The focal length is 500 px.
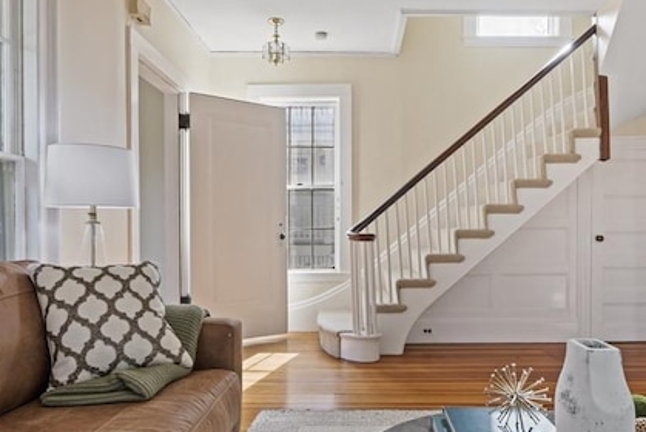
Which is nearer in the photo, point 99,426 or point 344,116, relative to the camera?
point 99,426

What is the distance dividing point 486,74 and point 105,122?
3.62 m

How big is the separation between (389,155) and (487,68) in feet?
4.34

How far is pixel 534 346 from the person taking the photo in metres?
4.20

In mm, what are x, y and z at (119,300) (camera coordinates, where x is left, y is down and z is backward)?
(723, 304, -1838)

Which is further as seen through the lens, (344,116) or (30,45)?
(344,116)

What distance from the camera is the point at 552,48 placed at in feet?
16.3

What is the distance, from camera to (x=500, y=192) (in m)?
4.23

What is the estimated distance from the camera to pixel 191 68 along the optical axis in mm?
4555

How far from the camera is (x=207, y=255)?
14.2ft

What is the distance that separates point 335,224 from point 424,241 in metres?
0.97

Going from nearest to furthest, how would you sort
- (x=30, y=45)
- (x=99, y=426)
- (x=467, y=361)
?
(x=99, y=426), (x=30, y=45), (x=467, y=361)

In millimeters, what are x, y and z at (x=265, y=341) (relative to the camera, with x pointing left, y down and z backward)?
(498, 1122, -4453)

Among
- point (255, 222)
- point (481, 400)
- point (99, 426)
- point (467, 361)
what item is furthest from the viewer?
point (255, 222)

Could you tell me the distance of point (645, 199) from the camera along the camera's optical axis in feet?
14.2

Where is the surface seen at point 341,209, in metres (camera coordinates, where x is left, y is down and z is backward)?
(-0.20, -0.06, -5.00)

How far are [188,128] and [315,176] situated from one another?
138 centimetres

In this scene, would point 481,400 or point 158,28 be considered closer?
point 481,400

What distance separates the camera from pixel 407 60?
5.01m

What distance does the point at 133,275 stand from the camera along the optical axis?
76.4 inches

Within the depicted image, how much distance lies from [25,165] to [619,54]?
4.08 metres

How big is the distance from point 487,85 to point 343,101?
1464mm

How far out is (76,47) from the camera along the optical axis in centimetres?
268
